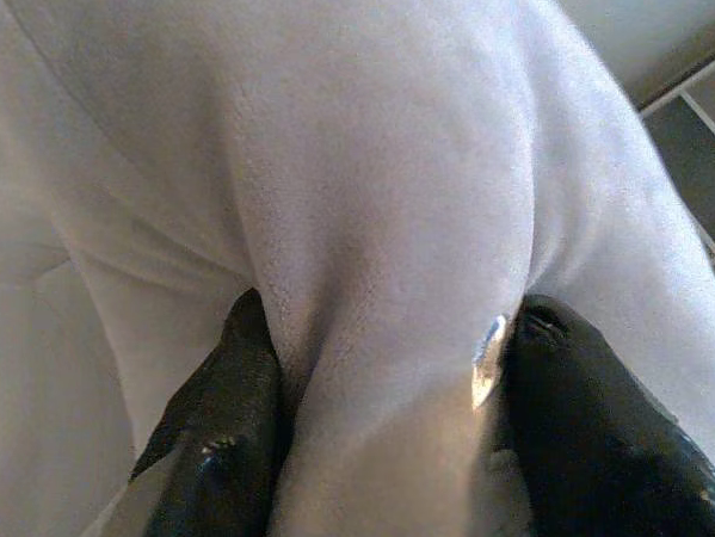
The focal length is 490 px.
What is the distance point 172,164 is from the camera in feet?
0.267

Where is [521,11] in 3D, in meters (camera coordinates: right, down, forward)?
(0.033, -0.053, 0.099)

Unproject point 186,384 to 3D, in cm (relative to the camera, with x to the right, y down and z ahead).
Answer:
(-2.4, 1.6, 6.8)

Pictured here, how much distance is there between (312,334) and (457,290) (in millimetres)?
22

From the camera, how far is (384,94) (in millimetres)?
73

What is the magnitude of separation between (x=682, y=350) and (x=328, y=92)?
0.295 feet

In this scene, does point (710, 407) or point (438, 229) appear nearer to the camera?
point (438, 229)

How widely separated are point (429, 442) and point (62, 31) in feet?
0.266

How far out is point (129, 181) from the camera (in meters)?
0.088

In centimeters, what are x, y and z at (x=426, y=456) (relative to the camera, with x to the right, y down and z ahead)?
(0.9, 2.6, 6.5)

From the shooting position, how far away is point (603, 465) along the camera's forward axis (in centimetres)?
6.1

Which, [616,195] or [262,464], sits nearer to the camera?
[262,464]

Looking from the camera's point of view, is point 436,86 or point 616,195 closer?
point 436,86

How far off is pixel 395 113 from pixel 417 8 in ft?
0.072

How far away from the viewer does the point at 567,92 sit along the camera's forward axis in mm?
103

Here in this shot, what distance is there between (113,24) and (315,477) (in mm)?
71

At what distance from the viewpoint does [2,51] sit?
77 millimetres

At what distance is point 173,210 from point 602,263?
86 millimetres

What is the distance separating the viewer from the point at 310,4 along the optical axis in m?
0.073

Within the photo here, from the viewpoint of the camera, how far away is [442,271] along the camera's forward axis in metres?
0.071

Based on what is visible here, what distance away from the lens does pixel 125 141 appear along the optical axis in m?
0.082
